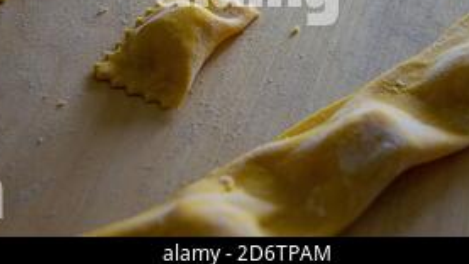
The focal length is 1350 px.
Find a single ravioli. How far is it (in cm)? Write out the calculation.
Location: (173, 44)
Edges: (115, 87), (234, 0)
Size in the image = sqrt((234 - 115)^2 + (87 - 0)^2) = 147 px
True size: about 5.0 cm
Depth = focal length * true size / size in the image = 1350 * 5.0 / 147 = 45.9 cm
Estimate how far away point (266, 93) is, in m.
0.454
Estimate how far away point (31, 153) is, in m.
0.437
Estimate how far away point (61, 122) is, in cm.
44.6
